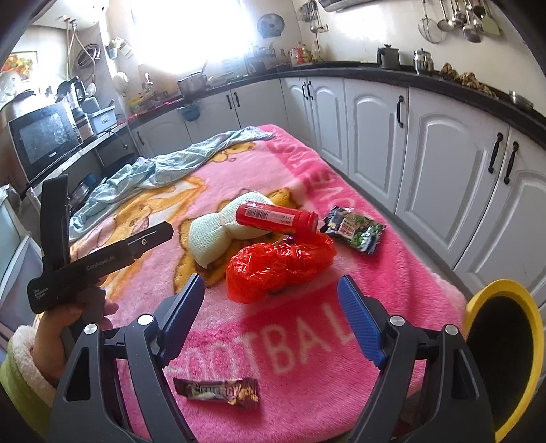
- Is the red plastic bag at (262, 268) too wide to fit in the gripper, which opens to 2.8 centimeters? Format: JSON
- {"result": true}
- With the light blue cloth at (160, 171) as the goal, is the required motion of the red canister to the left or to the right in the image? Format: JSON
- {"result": "left"}
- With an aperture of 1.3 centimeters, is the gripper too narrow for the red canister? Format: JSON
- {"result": true}
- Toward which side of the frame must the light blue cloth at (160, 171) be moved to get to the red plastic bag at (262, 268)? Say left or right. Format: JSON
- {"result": "right"}
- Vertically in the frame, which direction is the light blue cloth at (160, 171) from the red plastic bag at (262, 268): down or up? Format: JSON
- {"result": "up"}
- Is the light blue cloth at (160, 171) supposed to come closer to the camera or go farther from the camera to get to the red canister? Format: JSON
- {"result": "closer"}
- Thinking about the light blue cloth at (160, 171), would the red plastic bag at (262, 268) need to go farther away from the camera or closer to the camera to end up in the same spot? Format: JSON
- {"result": "farther"}
